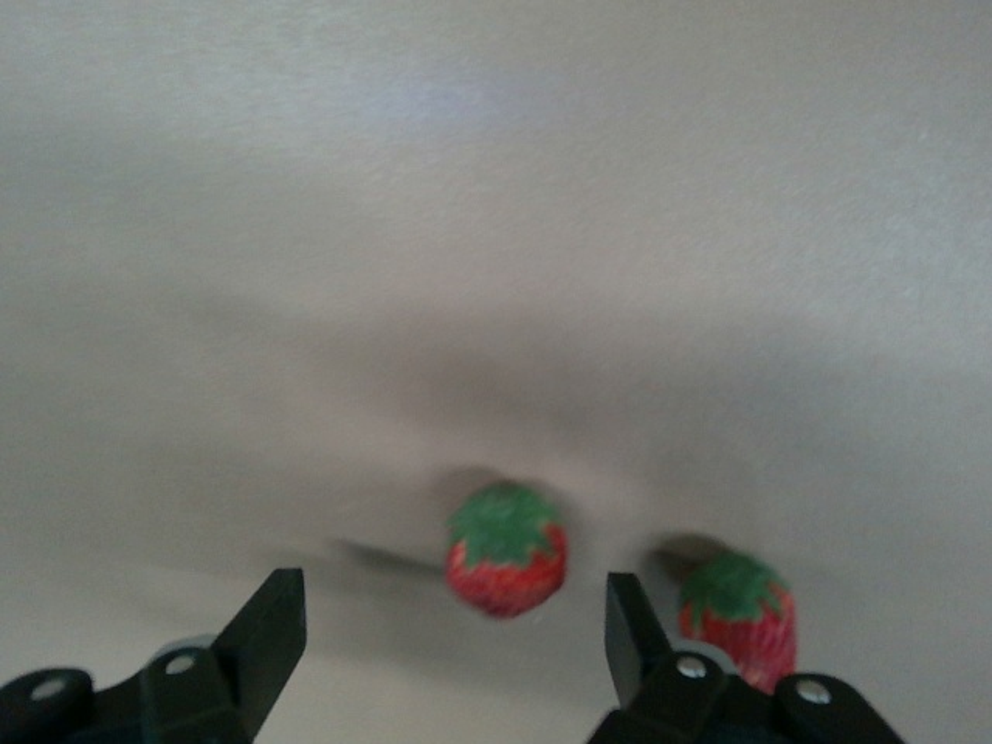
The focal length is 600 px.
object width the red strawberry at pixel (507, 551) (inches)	1.1
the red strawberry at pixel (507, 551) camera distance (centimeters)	14.4
